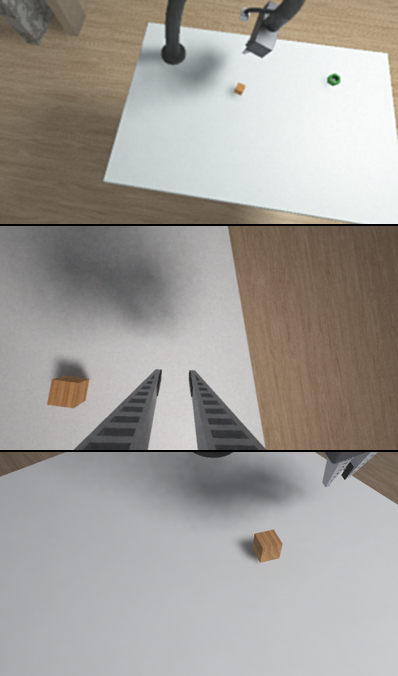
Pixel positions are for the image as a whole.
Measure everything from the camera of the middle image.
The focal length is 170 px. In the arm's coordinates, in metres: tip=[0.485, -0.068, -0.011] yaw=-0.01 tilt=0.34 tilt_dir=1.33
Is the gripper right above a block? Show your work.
Block: at (68, 391)
Spot straight below the gripper: (171, 367)
Error right in the picture ≈ -0.117 m
Error up in the picture ≈ -0.027 m
Picture right, in the arm's axes = (cos(yaw), sin(yaw)) = (cos(-0.01), sin(-0.01)) = (1.000, -0.010)
Picture up, in the arm's axes = (-sin(yaw), cos(yaw)) = (0.010, 1.000)
Move = error right · picture right + error up · picture up = -0.117 · (1.000, -0.010) + (-0.027) · (0.010, 1.000) = (-0.117, -0.026) m
Target = tip + move = (0.485, -0.068) + (-0.117, -0.026) = (0.368, -0.094) m
Length of the move = √((-0.117)² + (-0.026)²) = 0.120 m
Lined up (within 0.02 m)? 0.120 ≥ 0.02, so no
